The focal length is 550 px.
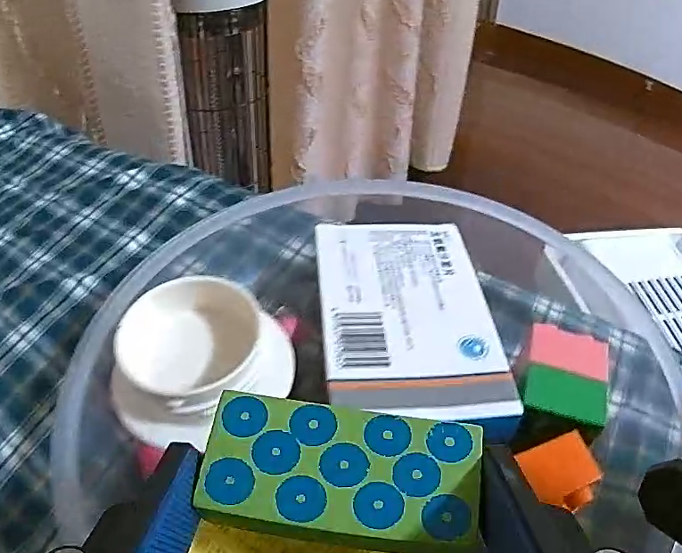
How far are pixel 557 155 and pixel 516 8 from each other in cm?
85.7

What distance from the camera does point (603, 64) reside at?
6.885 feet

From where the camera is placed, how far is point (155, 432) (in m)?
0.168

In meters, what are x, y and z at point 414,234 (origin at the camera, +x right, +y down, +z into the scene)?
(0.031, -0.018, 0.232)

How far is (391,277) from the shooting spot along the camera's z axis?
0.693 feet

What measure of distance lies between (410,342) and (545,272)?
0.293ft

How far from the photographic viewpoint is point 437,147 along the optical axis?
1443 mm

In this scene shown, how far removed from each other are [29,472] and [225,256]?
0.397 feet

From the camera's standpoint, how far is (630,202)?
1598 millimetres

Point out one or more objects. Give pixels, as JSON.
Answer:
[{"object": "shared clear bowl", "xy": [645, 348]}]

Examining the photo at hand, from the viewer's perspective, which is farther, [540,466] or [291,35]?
[291,35]

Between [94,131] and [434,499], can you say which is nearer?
[434,499]

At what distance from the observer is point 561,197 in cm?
157.4

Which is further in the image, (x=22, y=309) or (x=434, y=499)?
(x=22, y=309)

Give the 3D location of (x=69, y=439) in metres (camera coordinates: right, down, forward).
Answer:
(-0.087, 0.051, 0.156)

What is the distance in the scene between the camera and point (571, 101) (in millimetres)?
2081

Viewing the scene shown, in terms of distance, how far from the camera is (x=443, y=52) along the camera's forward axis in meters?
1.231

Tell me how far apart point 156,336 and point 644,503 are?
15.5 cm
